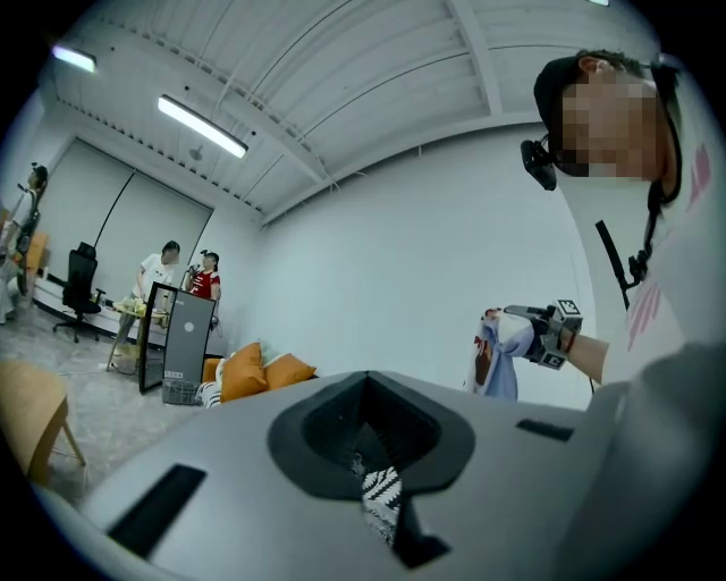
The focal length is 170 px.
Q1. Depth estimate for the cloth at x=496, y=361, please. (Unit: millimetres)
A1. Roughly 335 mm from the viewpoint.

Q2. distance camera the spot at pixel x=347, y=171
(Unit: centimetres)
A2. Looks like 161.6 cm.

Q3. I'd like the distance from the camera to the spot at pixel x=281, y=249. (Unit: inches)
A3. Around 85.6 in.

